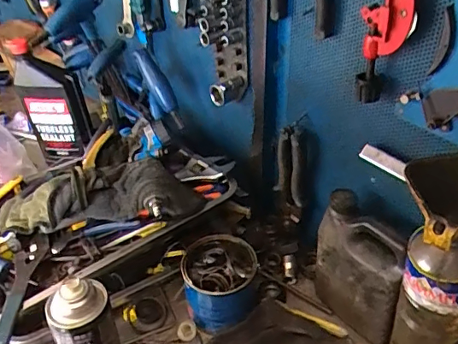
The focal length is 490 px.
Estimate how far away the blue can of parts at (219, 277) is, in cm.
67.6
